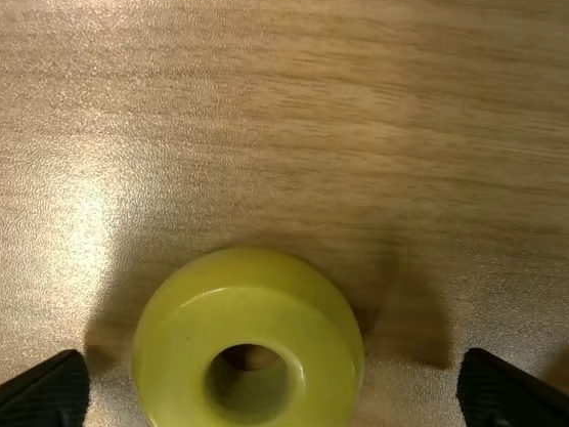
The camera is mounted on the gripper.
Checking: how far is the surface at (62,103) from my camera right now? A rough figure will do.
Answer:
Around 8 centimetres.
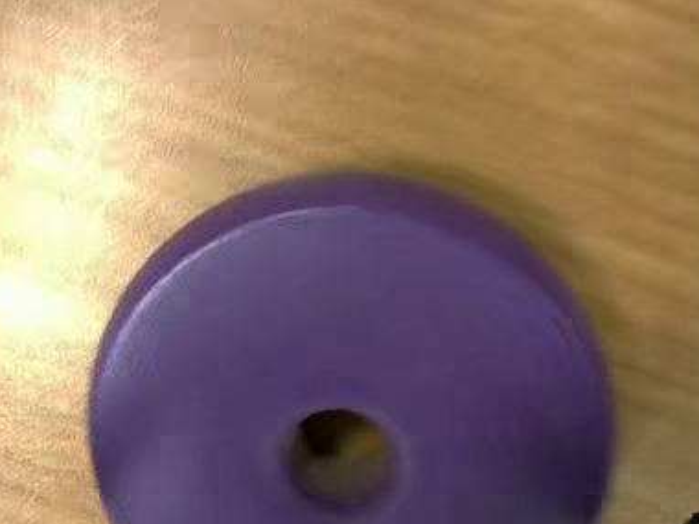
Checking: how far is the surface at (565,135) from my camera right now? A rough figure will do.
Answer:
Around 11 centimetres.
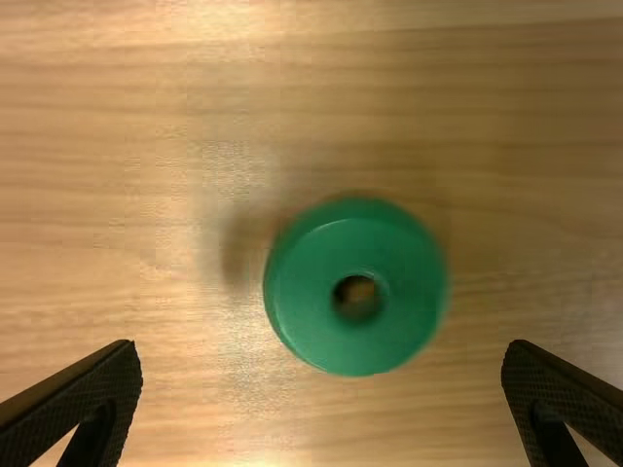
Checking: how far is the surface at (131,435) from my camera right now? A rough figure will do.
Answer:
Around 15 centimetres.
